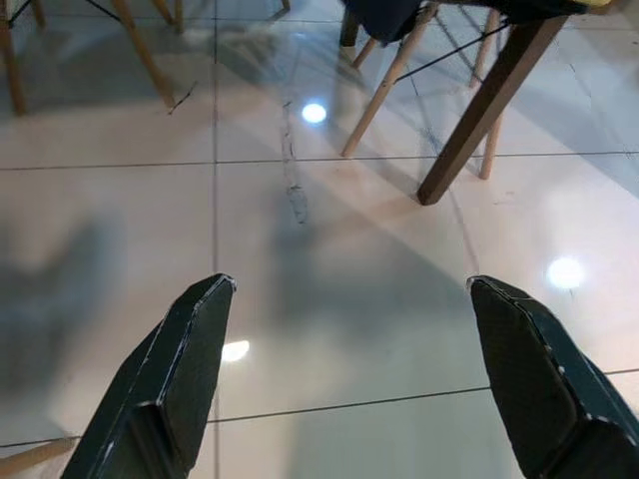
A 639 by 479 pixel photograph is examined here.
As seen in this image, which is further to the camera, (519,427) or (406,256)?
(406,256)

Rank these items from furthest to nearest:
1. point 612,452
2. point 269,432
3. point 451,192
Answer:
point 451,192 → point 269,432 → point 612,452

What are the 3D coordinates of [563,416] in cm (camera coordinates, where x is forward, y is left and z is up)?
(6.9, -4.2, -3.1)

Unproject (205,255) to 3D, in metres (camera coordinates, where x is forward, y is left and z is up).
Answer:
(0.879, 0.252, -0.041)

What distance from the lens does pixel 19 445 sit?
722 millimetres

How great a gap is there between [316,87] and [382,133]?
0.244 meters

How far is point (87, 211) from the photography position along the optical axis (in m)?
0.901

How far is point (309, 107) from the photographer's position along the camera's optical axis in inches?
44.26

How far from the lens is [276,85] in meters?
1.157

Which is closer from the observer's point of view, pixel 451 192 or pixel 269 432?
pixel 269 432

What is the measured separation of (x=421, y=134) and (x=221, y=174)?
55.3 cm

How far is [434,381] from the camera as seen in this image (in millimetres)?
815

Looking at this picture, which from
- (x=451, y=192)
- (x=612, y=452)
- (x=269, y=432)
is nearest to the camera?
(x=612, y=452)

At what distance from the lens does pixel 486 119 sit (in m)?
0.775

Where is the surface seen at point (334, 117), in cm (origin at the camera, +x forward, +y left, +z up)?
(111.7, -3.7, 33.1)

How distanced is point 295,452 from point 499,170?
0.856 m

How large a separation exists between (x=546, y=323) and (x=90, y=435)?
0.084m

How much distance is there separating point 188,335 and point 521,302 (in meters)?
0.071

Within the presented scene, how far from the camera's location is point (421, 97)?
1190mm

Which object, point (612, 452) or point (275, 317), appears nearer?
point (612, 452)

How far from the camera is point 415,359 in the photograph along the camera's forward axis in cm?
83.1

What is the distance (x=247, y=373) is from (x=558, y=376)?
77.7 cm

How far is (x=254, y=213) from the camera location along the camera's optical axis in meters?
0.942
